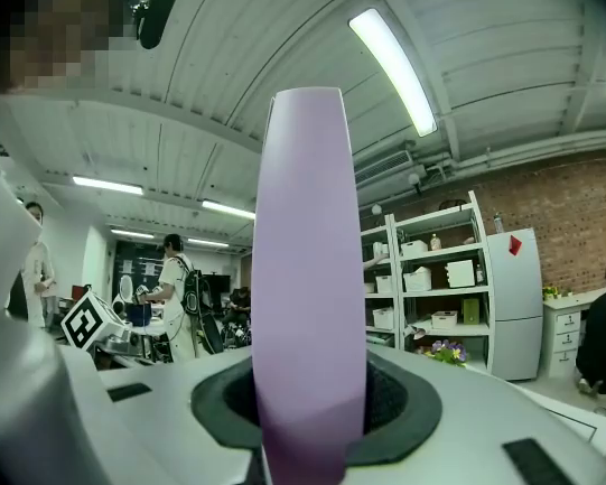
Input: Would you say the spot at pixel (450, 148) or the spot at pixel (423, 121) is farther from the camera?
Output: For the spot at pixel (450, 148) versus the spot at pixel (423, 121), the deeper object is the spot at pixel (450, 148).
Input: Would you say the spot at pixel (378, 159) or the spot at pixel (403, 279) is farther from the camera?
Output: For the spot at pixel (378, 159) versus the spot at pixel (403, 279), the deeper object is the spot at pixel (378, 159).
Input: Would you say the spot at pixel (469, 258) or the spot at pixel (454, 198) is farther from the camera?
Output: For the spot at pixel (469, 258) versus the spot at pixel (454, 198), the deeper object is the spot at pixel (454, 198).
